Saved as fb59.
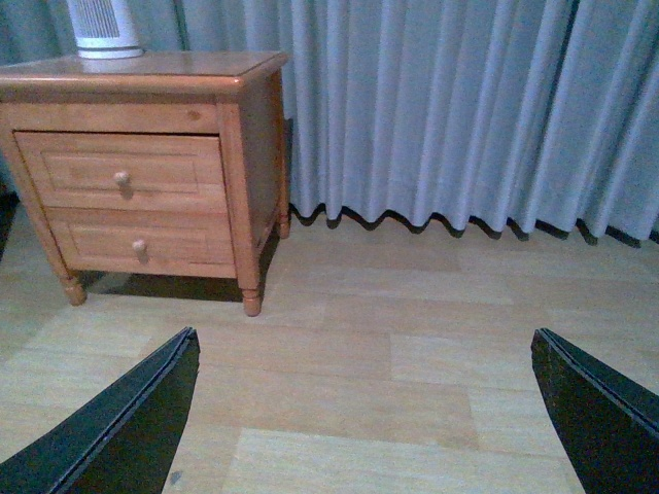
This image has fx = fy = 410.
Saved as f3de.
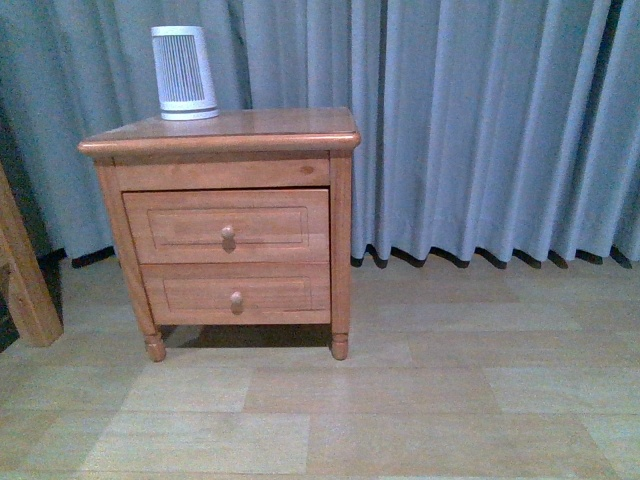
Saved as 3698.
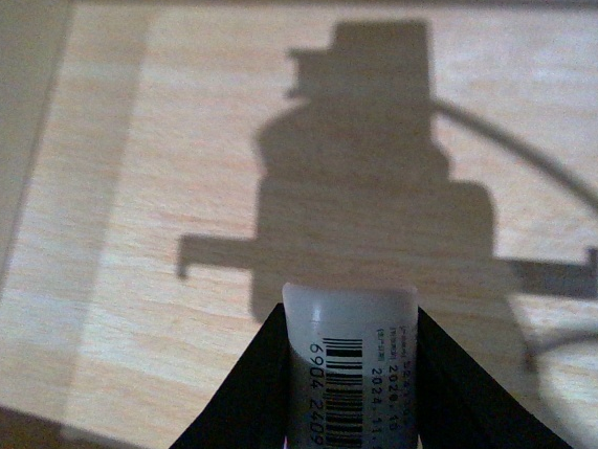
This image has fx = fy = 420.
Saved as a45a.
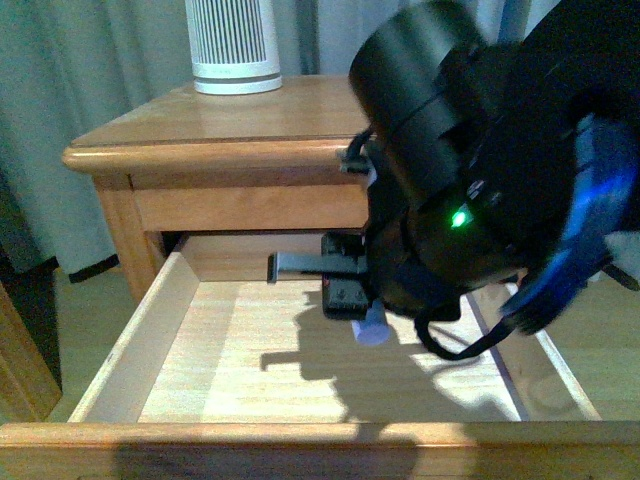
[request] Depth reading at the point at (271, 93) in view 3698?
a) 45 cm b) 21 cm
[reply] b
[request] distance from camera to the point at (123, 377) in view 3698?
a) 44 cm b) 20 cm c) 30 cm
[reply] b
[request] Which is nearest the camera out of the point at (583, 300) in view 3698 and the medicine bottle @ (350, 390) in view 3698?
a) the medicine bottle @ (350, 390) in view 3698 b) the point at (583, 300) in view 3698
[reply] a
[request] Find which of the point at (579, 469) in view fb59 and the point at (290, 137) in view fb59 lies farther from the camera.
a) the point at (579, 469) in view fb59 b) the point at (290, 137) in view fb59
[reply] b
